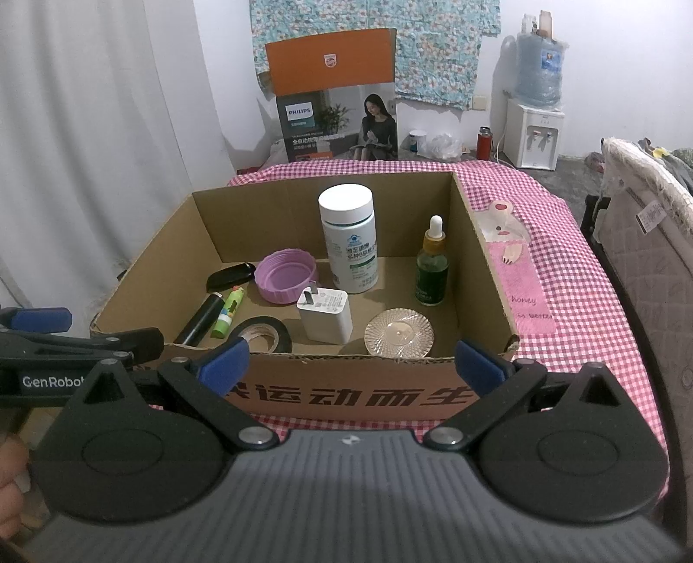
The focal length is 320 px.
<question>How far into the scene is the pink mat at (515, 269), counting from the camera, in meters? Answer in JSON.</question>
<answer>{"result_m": 0.364}</answer>
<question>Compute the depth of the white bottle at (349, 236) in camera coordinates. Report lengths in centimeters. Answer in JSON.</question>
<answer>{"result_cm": 31.0}</answer>
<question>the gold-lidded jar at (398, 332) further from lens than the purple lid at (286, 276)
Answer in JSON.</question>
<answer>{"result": false}</answer>
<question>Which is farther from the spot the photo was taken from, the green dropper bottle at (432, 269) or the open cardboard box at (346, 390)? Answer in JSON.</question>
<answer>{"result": "green dropper bottle"}</answer>
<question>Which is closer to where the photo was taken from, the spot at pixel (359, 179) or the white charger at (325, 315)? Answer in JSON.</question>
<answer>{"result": "white charger at (325, 315)"}</answer>
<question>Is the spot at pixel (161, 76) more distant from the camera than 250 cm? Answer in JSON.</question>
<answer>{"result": false}</answer>
